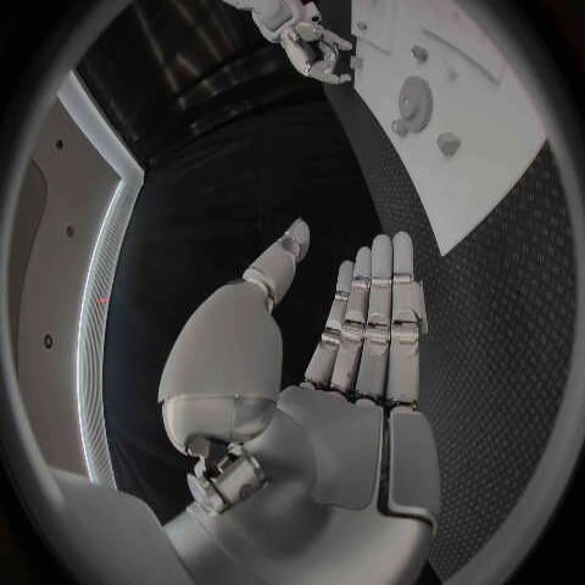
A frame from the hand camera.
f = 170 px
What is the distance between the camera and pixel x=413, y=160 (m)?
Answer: 0.160
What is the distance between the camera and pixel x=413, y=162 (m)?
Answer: 0.161
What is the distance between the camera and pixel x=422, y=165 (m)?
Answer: 0.147
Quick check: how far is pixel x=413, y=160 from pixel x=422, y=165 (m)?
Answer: 0.020
